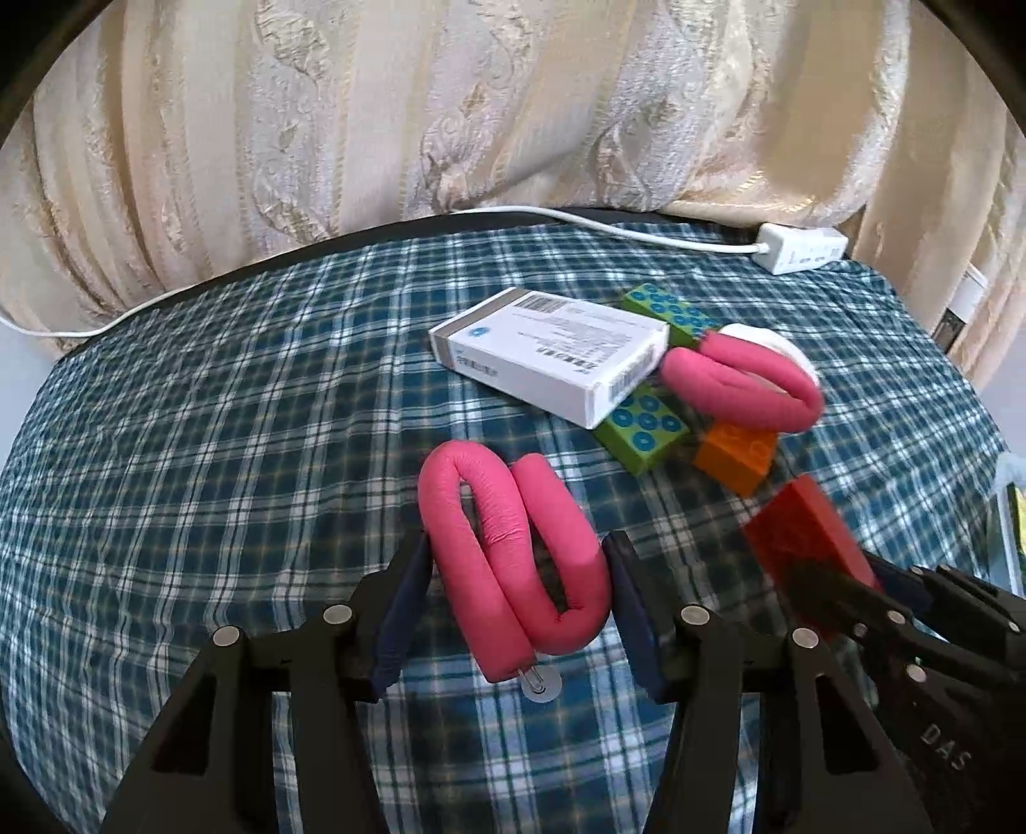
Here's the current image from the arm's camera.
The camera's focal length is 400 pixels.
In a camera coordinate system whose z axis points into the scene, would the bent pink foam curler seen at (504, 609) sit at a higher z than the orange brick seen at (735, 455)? no
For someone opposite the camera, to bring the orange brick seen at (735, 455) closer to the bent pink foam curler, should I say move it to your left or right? right
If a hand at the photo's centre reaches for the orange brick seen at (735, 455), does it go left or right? right
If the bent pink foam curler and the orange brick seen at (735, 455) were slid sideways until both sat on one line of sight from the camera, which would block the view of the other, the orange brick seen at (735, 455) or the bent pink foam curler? the bent pink foam curler
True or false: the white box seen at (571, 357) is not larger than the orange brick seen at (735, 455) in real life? false
